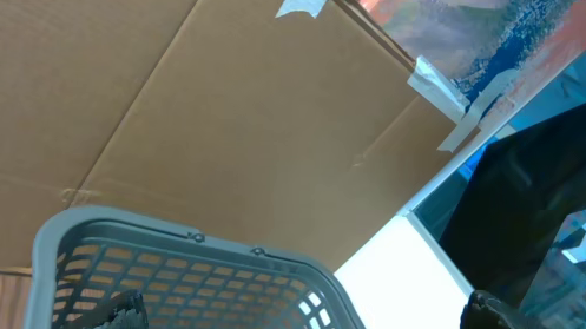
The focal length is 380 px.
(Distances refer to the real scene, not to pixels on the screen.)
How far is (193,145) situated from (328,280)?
0.287 metres

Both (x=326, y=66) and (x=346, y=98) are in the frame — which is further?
(x=346, y=98)

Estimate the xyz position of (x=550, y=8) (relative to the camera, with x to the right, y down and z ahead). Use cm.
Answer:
(42.6, -25.8, 62.6)

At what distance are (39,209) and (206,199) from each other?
0.733ft

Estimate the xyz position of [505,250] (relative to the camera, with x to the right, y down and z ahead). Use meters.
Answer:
(0.403, 0.163, 0.708)

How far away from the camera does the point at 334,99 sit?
0.576m

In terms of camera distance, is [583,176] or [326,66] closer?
[326,66]

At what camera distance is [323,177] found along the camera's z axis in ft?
2.225

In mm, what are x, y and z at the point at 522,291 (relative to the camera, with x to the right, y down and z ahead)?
(414, 229, 666)

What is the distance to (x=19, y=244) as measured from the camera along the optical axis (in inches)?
20.91

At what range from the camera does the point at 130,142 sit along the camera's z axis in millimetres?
498

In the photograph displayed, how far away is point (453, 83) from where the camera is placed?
2.136 feet

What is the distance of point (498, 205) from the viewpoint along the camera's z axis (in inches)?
29.28

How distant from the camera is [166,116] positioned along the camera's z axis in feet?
1.619

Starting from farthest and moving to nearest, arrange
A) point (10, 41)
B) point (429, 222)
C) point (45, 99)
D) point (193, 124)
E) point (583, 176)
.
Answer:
point (429, 222)
point (583, 176)
point (193, 124)
point (45, 99)
point (10, 41)

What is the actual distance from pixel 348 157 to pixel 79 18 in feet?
1.433

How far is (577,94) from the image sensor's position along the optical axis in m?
0.716

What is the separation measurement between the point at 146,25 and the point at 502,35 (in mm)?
547

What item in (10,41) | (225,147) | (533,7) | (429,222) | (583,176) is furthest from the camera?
(429,222)

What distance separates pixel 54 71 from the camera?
16.32 inches

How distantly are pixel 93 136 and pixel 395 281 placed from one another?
2.124 ft

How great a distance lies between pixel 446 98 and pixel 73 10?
0.559 m
